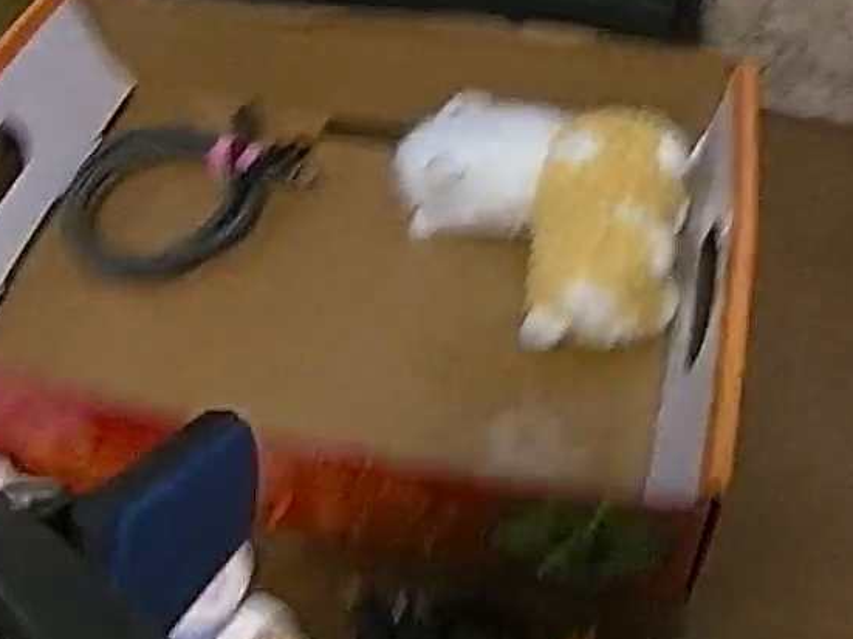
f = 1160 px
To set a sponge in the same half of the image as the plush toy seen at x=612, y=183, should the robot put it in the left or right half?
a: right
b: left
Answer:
a
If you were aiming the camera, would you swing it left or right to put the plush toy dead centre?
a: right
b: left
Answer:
a
